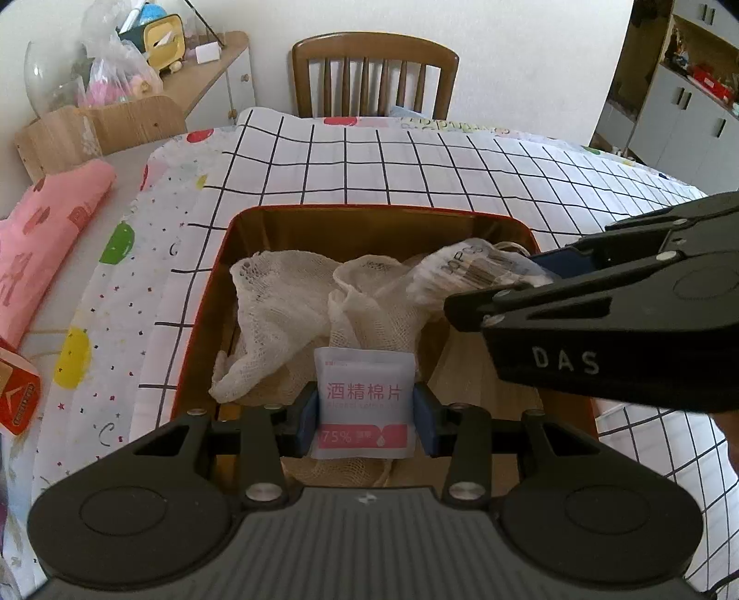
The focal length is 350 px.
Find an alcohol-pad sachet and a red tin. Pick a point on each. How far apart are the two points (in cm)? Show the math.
Alcohol-pad sachet: at (363, 406), depth ~ 13.7 cm
Red tin: at (203, 314), depth ~ 15.2 cm
Difference across the image ~ 8.4 cm
Depth difference = 15.2 - 13.7 = 1.5 cm
Total distance = sqrt(difference across the image**2 + depth difference**2) = sqrt(8.4**2 + 1.5**2) = 8.5 cm
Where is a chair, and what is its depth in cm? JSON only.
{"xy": [376, 48], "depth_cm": 74.3}
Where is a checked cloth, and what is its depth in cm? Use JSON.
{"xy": [416, 162], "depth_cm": 33.9}
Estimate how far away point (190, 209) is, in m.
0.289
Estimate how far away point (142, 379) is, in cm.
18.9
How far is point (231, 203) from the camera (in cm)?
28.6
